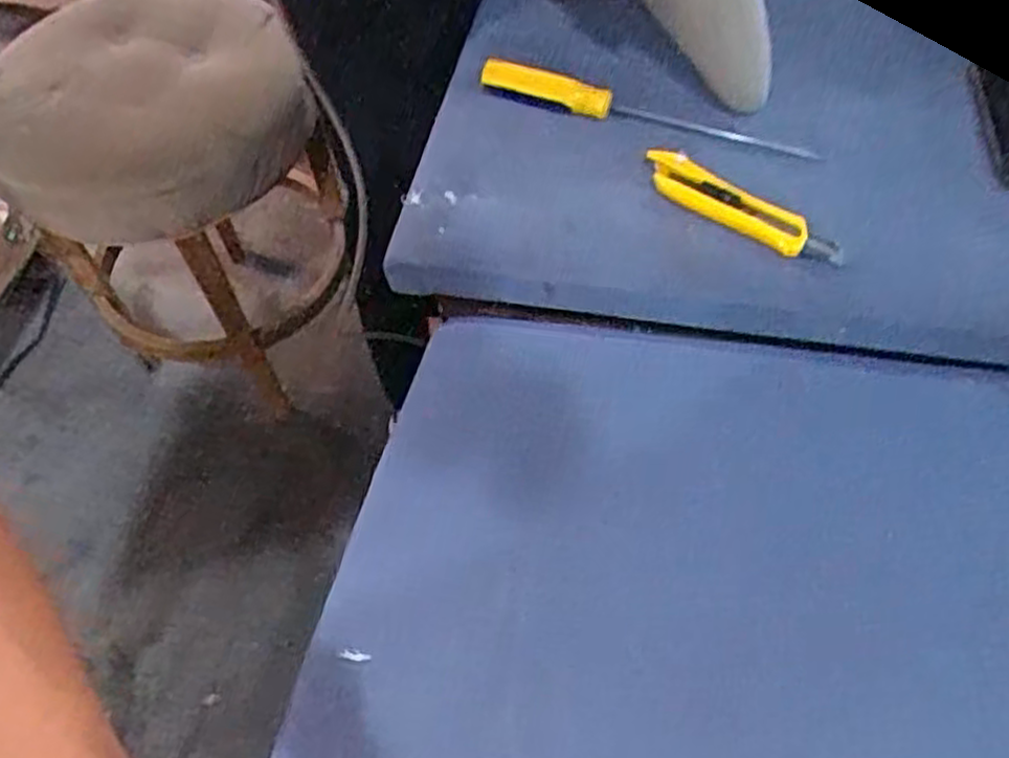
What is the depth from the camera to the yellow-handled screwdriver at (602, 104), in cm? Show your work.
Edges: (485, 60), (815, 161)
Actual span across the view ≈ 27.3 cm
Span in the image = sqrt((815 - 485)^2 + (161 - 60)^2) = 345 px
Focal length ≈ 810 px
Distance from the camera = focal length * actual span / span in the image = 810 * 27.3 / 345 = 64.1 cm
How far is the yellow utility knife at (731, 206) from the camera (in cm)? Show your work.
Edges: (645, 159), (840, 263)
Actual span across the view ≈ 16.0 cm
Span in the image = sqrt((840 - 645)^2 + (263 - 159)^2) = 221 px
Distance from the camera = focal length * actual span / span in the image = 810 * 16.0 / 221 = 58.6 cm
